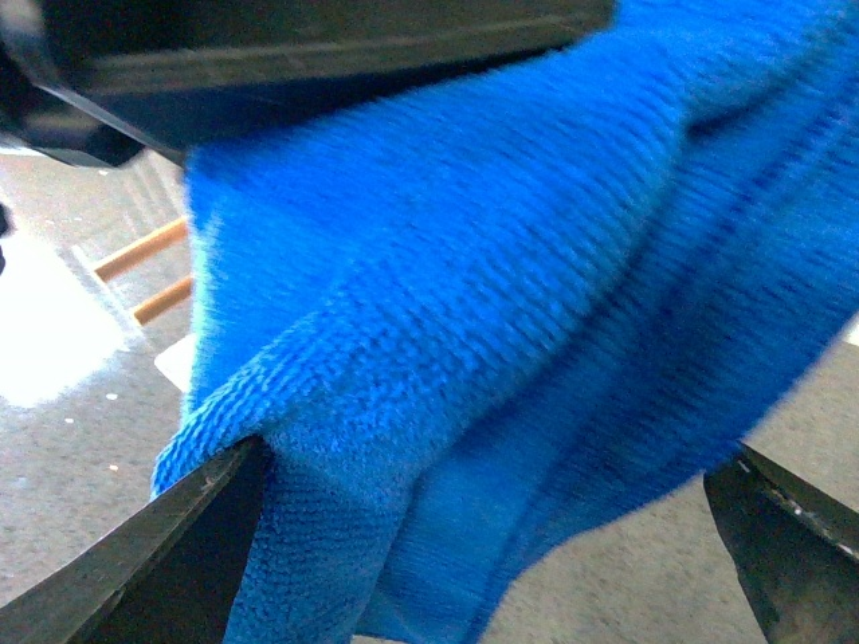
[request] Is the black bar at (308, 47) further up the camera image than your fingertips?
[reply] yes
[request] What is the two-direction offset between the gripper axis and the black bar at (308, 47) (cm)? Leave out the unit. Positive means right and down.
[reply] -2.5, -6.7
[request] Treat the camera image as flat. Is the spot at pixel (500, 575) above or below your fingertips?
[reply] below
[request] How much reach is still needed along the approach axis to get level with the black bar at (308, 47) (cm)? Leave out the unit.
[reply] 0.8
